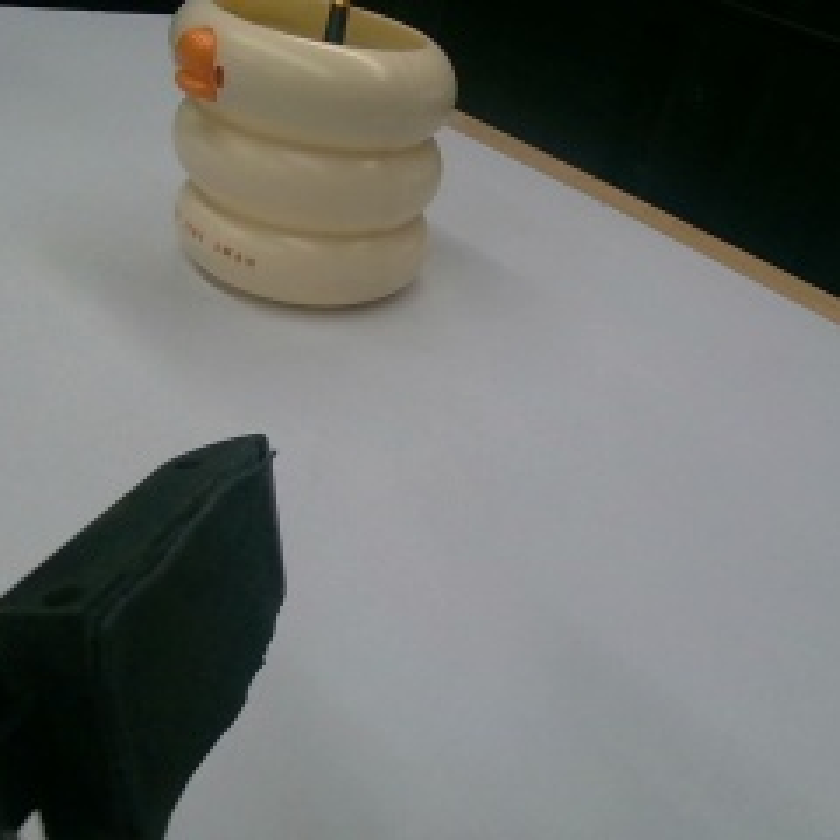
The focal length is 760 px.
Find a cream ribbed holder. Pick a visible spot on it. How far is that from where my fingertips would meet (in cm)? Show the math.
Where the fingertips would meet: at (597, 464), depth ≈ 11.2 cm
Cream ribbed holder: at (309, 120), depth ≈ 25.8 cm
Ahead = object depth - fingertip depth = 25.8 - 11.2 = 14.6 cm
Right of the fingertips ≈ -8.6 cm
Down from the fingertips ≈ -10.8 cm
Total distance = √(ahead² + right² + down²) = √(14.6² + (-8.6)² + (-10.8)²) = 20.1 cm
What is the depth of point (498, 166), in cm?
51.4
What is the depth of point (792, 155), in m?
1.586
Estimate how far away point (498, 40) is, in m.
1.530
